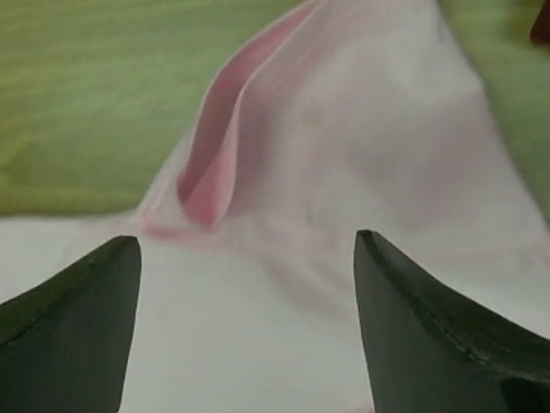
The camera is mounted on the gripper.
Q1. In this picture, the raised sleeve at (310,104) is left of the gripper or right?
1) right 2) left
A1. 1

Q2. If the gripper moves 200 mm in the direction it points, is it still short of the raised sleeve at (310,104), or not?
1) Yes 2) No
A2. 2

